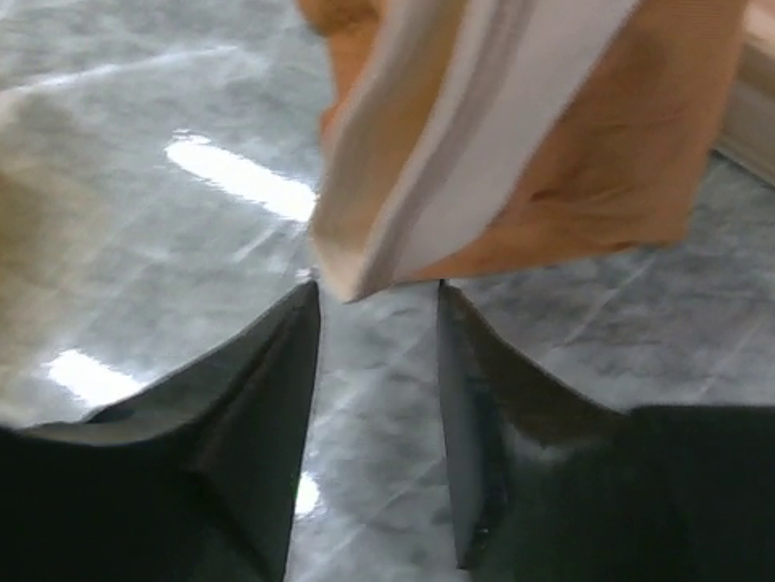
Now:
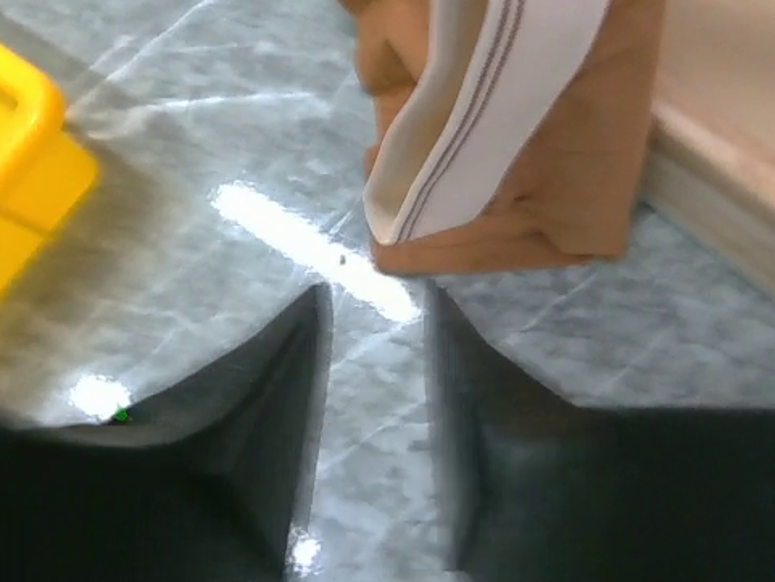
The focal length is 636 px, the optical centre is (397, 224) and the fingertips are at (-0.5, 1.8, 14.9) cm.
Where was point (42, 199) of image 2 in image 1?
out of view
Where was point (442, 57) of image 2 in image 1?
out of view
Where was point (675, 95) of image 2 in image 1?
out of view
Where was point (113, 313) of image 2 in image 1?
[12, 383]
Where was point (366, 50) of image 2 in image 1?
out of view
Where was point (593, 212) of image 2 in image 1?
[653, 193]
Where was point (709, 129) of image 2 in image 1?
out of view
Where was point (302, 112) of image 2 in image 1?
[229, 73]
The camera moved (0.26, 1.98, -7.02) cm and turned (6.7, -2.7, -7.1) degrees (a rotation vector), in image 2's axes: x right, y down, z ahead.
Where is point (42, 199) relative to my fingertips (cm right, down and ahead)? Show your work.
Same point in image 1: out of view, so can't triangulate
Depth by eye ≈ 25.3 cm
Right of the camera ≈ -14.3 cm
Down from the camera ≈ -1.0 cm
Offset = (right, down, depth) − fingertips = (-14.3, -1.0, 25.3) − (-0.5, 1.8, 14.9) = (-13.8, -2.8, 10.4) cm
Is that point where the fingertips would close? no
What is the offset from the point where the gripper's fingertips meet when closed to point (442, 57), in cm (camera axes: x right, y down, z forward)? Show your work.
Same point in image 1: out of view, so can't triangulate
Depth by eye ≈ 15.1 cm
Right of the camera = (x − centre x) × depth / focal length = (442 − 397) × 15.1 / 636 = 1.1 cm
Down from the camera = (y − centre y) × depth / focal length = (57 − 224) × 15.1 / 636 = -4.0 cm
Offset = (right, down, depth) − fingertips = (1.1, -4.0, 15.1) − (-0.5, 1.8, 14.9) = (1.6, -5.8, 0.2) cm
Is that point where the fingertips would close? no
